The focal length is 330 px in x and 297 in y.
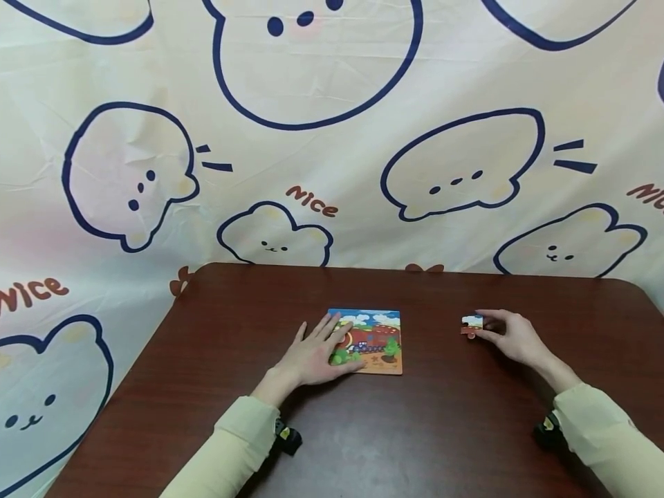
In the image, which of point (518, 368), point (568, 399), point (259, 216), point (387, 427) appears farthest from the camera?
point (259, 216)

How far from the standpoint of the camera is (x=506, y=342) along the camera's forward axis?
20.68 inches

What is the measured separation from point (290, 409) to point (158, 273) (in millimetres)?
380

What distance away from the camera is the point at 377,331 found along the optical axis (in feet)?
2.08

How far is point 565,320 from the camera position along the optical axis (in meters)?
0.62

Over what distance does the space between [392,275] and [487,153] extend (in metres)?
0.35

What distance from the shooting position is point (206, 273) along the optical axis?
801 mm

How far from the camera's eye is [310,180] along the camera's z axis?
60.0cm

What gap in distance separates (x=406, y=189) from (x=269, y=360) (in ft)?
1.40

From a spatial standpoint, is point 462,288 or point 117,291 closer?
point 117,291

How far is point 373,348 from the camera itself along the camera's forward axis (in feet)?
1.99

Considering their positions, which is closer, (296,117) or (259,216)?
(296,117)

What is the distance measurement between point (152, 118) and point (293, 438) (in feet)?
1.97

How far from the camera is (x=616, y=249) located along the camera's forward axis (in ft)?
2.09

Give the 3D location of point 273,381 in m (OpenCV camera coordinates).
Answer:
(-0.086, 0.218, 0.490)

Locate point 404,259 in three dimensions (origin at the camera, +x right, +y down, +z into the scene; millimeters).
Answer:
(165, 26, 748)

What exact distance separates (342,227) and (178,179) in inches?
13.10

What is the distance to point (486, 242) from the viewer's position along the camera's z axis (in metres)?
0.69

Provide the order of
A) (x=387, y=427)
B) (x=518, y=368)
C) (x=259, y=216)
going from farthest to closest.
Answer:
(x=259, y=216) → (x=518, y=368) → (x=387, y=427)

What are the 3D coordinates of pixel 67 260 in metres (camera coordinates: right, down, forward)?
(-0.361, 0.018, 0.462)

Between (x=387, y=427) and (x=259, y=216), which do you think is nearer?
(x=387, y=427)

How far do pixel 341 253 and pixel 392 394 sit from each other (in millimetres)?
338

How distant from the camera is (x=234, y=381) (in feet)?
1.89
